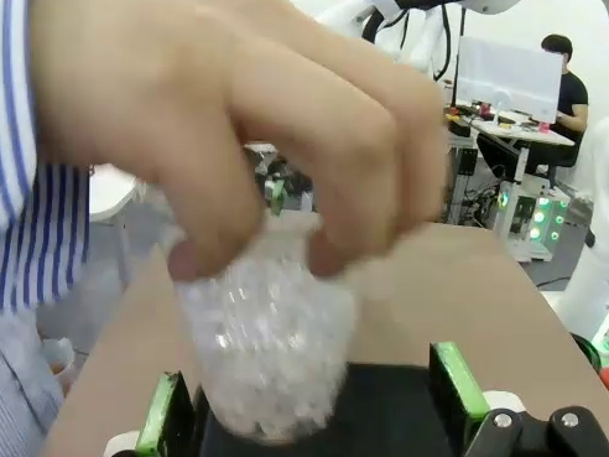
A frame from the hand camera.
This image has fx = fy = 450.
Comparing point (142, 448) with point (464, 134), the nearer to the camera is point (142, 448).
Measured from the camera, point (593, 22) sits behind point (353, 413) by eight feet.
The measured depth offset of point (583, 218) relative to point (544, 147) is three feet.
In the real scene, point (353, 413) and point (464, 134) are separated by seven feet, point to point.
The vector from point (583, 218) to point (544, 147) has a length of five feet.
